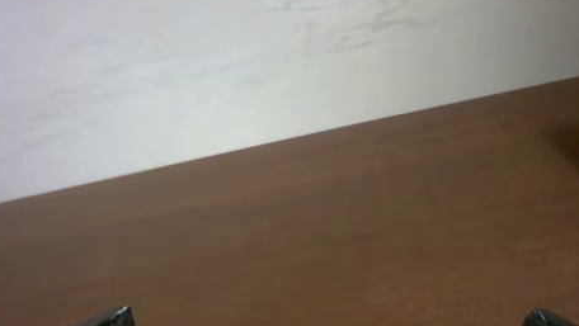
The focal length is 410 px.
Question: How far away does the spot at pixel (x=278, y=1) sit from the point where this was shot? Report lengths in metres.
Answer: 0.551 m

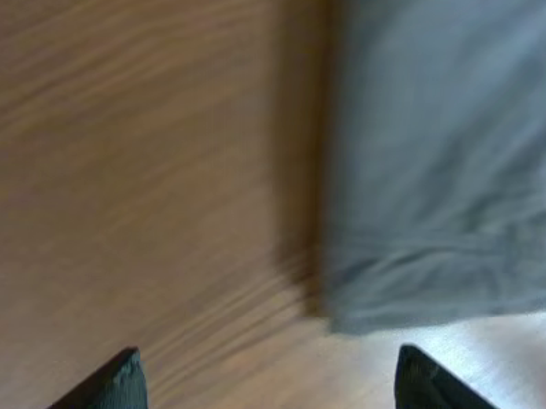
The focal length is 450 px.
Question: How far away does the spot at pixel (x=187, y=48) sit from the point where this was shot? Report lengths in metres.
Answer: 0.242 m

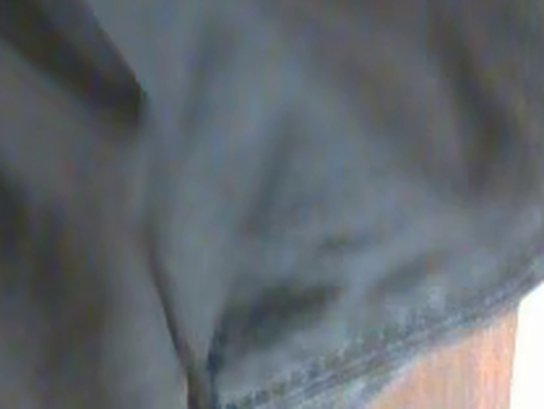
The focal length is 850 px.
Question: How far away does the spot at pixel (x=66, y=11) sit from the point where this was shot? Report lengths in metres.
Answer: 0.132 m

